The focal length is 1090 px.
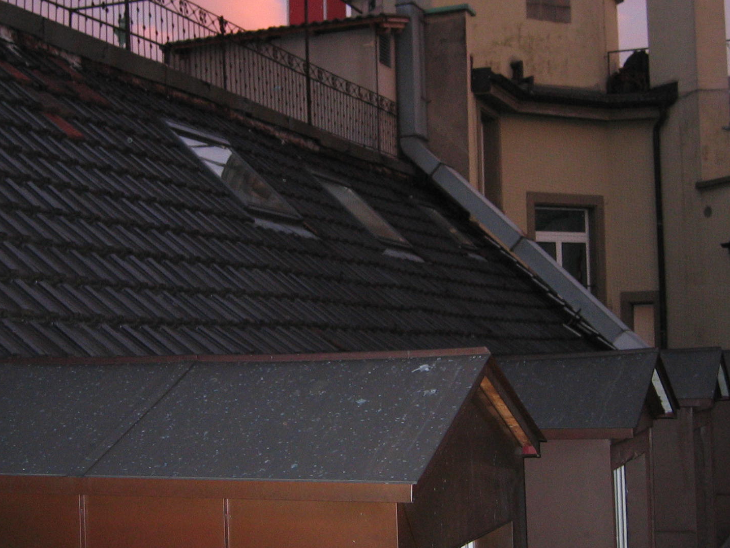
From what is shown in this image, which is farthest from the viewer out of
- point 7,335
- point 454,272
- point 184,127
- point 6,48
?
point 454,272

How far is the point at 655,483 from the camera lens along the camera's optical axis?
868 cm

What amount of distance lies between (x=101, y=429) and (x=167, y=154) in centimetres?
553

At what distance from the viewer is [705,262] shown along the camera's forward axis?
19620 mm

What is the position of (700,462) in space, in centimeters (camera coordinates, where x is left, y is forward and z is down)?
(-283, 921, 159)

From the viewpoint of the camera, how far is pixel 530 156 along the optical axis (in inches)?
721

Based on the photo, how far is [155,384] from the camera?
324cm

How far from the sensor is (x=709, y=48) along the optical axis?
19.2 m

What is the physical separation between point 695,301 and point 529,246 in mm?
7135

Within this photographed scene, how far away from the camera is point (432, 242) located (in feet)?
40.2

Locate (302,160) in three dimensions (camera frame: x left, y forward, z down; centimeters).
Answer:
(67, 1159, -121)

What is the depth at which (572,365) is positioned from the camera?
5859 millimetres

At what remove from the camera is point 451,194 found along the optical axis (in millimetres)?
14705

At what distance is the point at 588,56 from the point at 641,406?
59.2ft

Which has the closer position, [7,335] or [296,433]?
[296,433]

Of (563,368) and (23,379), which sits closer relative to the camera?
(23,379)

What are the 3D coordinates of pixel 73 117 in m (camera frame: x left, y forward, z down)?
(2.03, 7.54, -1.09)

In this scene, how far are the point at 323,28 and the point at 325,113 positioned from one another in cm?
196

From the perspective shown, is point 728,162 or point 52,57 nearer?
point 52,57

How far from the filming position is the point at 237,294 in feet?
22.5

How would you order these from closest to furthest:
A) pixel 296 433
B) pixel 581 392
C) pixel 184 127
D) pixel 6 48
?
1. pixel 296 433
2. pixel 581 392
3. pixel 6 48
4. pixel 184 127

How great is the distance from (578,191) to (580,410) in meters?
14.1

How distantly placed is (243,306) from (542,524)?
2282 millimetres
